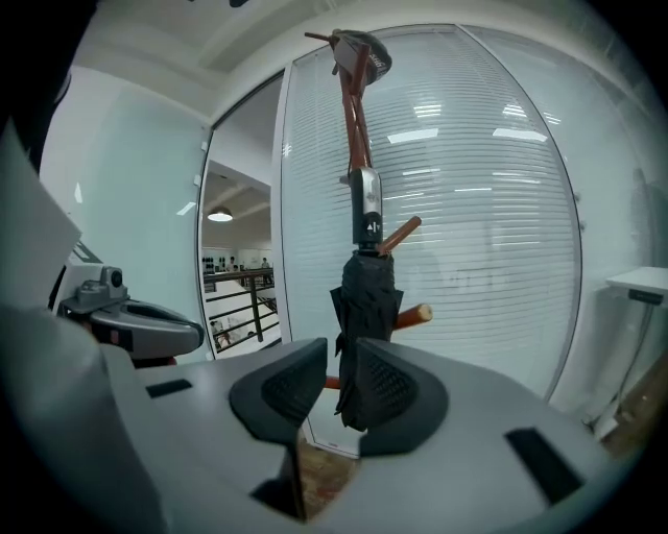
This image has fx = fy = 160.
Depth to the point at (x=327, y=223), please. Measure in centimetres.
It's 51.4 centimetres away.

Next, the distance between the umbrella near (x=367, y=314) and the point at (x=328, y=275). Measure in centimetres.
Close to 38.1 centimetres.

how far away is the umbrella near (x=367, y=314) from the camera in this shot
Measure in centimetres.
It's about 14.2 centimetres away.

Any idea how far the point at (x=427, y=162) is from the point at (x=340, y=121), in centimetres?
36.3 centimetres or so.

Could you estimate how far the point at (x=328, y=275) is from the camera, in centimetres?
Maybe 51.8 centimetres.

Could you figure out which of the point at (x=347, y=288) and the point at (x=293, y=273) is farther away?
The point at (x=293, y=273) is more distant.

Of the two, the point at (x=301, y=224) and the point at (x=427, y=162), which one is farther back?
The point at (x=301, y=224) is further.

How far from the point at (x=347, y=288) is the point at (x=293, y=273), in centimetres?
45.5 centimetres

